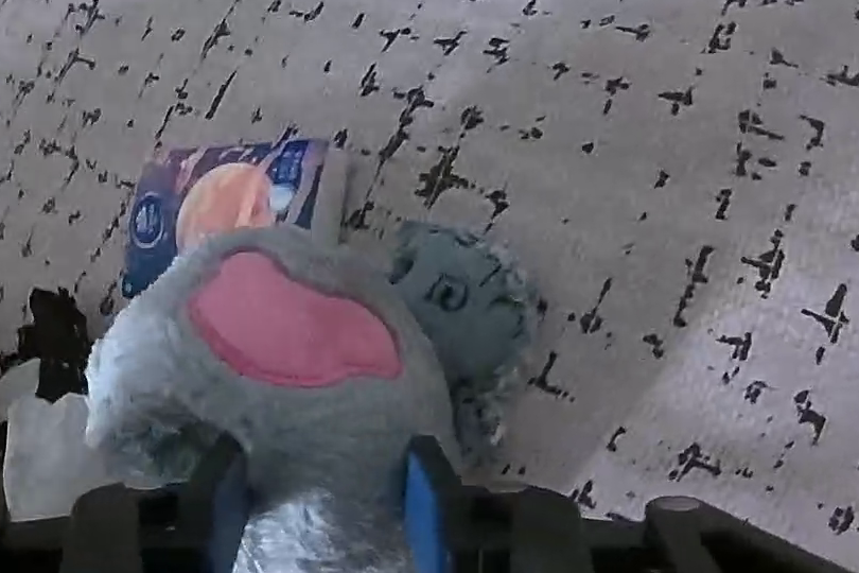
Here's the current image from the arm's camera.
The direction the pink-lined ear seen at [274, 329] must move sideways to be horizontally centred in the image is right.
In this shot, the vertical image direction of the grey plush seen at [327, 453] with respect to the pink-lined ear seen at [274, 329] is down.
